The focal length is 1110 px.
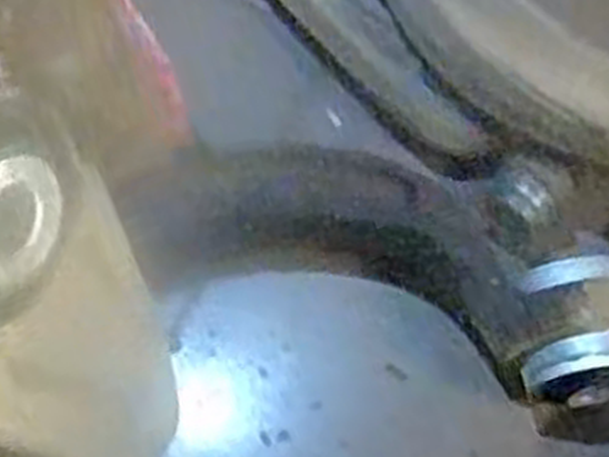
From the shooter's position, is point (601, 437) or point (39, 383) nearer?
point (39, 383)

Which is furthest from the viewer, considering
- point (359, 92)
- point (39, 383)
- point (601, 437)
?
point (359, 92)

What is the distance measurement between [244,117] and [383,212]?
13.8 centimetres

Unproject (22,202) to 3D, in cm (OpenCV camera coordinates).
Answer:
(-4.8, -0.4, 19.1)

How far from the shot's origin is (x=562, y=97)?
675 mm

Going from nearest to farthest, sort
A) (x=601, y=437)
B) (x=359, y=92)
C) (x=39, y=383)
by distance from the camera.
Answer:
1. (x=39, y=383)
2. (x=601, y=437)
3. (x=359, y=92)

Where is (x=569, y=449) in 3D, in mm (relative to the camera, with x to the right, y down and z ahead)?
(159, 133, 654)

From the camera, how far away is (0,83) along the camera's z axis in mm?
188

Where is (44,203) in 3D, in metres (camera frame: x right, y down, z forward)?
(-0.045, -0.004, 0.195)

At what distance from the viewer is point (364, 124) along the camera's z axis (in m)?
0.742

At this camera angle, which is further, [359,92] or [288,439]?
[359,92]

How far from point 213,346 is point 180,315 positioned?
0.030 metres

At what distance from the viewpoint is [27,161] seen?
7.43 inches

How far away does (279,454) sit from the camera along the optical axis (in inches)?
26.58

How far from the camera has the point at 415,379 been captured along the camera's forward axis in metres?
0.679

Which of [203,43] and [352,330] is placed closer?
[352,330]

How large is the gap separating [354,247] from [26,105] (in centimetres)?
52.3

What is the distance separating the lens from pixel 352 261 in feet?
2.316

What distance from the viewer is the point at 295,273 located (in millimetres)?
712

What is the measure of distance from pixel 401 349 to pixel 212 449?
13.2 cm

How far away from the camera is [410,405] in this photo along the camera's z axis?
677 millimetres

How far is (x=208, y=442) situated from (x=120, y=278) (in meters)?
0.459

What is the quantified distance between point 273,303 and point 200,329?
0.049m
